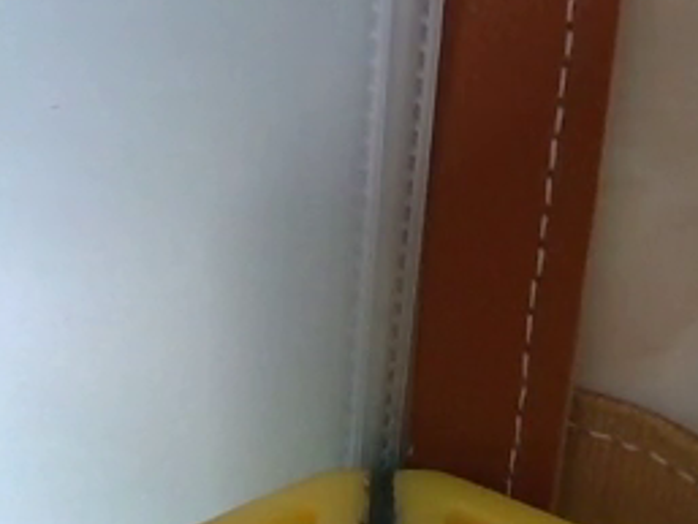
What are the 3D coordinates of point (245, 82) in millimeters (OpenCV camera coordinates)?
(-8, -14, 85)

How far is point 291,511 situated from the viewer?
0.277 feet

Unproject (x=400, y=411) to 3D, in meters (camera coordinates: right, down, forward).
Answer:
(0.004, 0.012, 0.092)

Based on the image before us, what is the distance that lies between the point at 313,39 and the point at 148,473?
43mm

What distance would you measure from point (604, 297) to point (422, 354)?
1.6cm

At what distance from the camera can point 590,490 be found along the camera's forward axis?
92 millimetres

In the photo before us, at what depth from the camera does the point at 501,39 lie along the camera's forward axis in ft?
0.262

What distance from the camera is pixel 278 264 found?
0.090 m

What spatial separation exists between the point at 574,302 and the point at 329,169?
0.073 ft

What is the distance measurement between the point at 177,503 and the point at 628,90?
0.054 metres

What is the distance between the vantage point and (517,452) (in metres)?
0.091

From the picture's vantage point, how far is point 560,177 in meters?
0.083

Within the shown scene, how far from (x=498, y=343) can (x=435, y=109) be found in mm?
20

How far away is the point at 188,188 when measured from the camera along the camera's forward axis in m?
0.090

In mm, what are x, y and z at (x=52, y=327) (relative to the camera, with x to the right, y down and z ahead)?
(-26, 6, 97)

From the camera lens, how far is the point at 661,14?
80mm

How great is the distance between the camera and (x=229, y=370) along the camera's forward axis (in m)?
0.095
